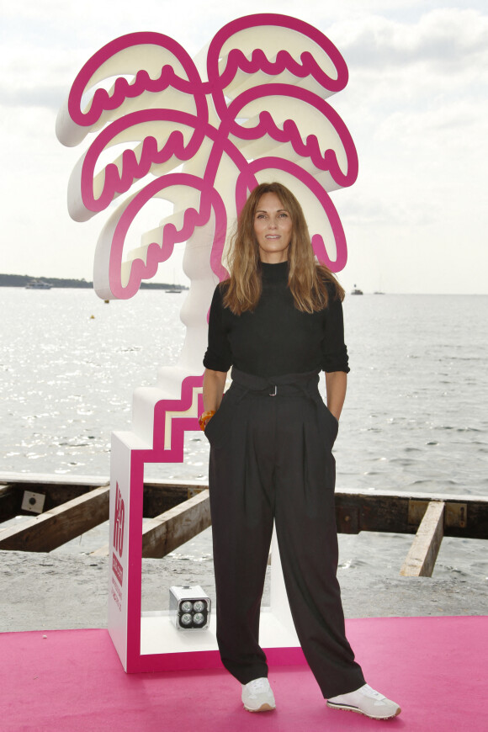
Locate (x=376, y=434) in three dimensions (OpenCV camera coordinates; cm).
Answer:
(262, 136, 1730)

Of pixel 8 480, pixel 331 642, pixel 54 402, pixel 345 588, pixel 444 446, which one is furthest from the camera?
pixel 54 402

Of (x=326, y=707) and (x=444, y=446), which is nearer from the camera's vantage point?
(x=326, y=707)

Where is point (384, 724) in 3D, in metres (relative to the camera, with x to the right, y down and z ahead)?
(0.45, 1.16, 2.84)

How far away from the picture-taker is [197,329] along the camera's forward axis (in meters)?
3.71

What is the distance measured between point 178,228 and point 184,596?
58.8 inches

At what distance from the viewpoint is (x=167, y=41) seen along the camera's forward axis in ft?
11.2

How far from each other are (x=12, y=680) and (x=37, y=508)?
375cm

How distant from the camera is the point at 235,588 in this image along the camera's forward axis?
3006mm

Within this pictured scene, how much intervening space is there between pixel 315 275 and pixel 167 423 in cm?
88

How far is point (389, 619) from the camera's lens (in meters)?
3.95

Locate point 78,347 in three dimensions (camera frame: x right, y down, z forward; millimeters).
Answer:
(-8808, -964, 46594)

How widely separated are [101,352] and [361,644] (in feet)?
131

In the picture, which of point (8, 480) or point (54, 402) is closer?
point (8, 480)

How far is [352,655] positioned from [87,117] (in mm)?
2157

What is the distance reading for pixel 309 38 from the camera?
3.63 meters

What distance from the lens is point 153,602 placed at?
14.6 feet

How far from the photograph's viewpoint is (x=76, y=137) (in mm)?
3371

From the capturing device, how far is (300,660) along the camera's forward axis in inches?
134

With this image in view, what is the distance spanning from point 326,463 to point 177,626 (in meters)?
1.10

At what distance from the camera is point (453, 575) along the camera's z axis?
7.58 metres

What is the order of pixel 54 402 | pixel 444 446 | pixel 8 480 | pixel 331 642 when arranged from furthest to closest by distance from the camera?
pixel 54 402
pixel 444 446
pixel 8 480
pixel 331 642

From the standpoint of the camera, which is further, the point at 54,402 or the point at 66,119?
the point at 54,402
